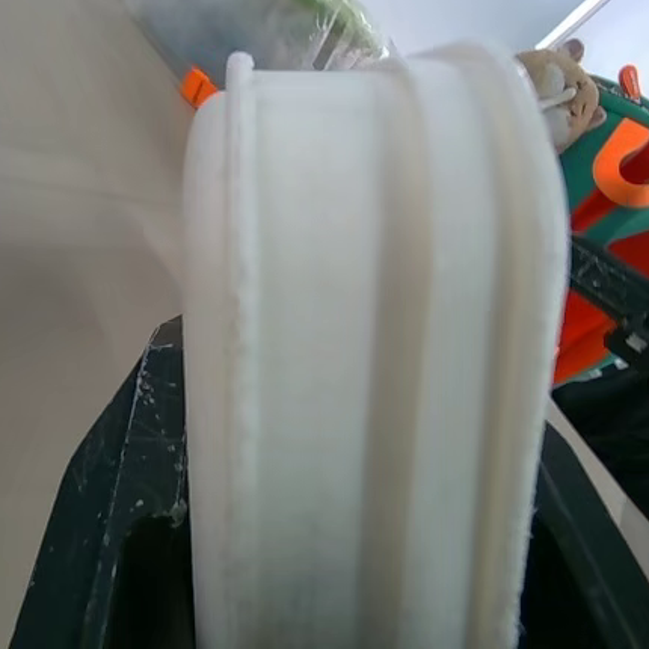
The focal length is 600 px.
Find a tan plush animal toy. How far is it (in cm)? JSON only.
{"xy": [566, 91], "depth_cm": 36.1}
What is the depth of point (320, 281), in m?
0.058
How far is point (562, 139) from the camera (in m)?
0.371
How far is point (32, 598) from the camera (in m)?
0.055
